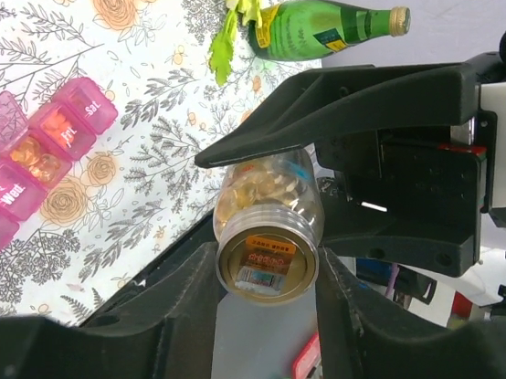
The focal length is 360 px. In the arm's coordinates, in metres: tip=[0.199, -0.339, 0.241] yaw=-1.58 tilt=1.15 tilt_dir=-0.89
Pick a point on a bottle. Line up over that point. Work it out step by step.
Bottle: pixel (311, 28)
Where the gripper would land: (25, 198)
Error right in the image ≈ 0.286 m
Error up in the image ≈ 0.152 m
Image right, in the arm's axes = (cos(yaw), sin(yaw)) = (cos(-1.58), sin(-1.58)) = (-0.009, -1.000)
Image up, in the arm's axes = (-sin(yaw), cos(yaw)) = (1.000, -0.009)
Move = error right · image right + error up · image up = 0.286 · (-0.009, -1.000) + 0.152 · (1.000, -0.009) = (0.149, -0.287) m
Target = tip + move = (0.199, -0.339) + (0.149, -0.287) = (0.348, -0.626) m
Length of the move = √(0.149² + (-0.287)²) = 0.323 m
Already lined up (within 0.02 m)? 0.323 ≥ 0.02, so no
